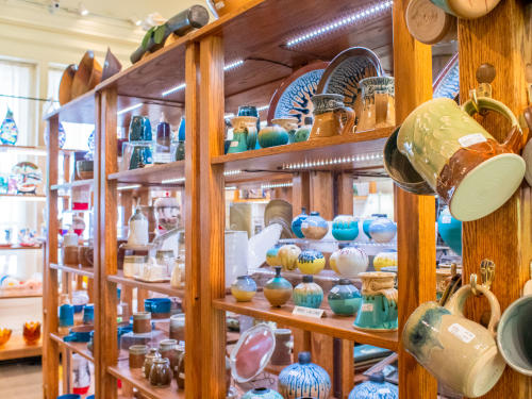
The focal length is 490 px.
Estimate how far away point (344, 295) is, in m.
1.266
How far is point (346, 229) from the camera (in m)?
1.540
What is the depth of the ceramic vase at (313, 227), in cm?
158.0
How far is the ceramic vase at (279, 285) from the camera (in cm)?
141.8
